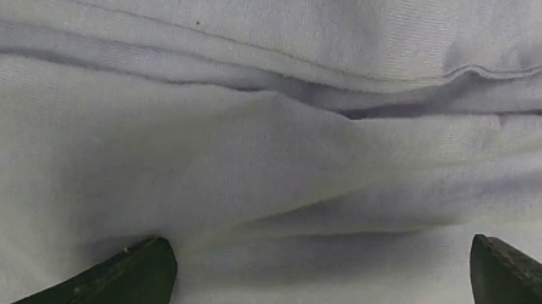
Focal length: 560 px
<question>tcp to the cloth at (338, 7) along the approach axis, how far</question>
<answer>38 mm</answer>
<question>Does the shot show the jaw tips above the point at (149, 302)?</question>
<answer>Yes</answer>
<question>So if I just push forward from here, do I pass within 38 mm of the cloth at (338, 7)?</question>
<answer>No</answer>
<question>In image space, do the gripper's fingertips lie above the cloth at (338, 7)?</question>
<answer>No</answer>
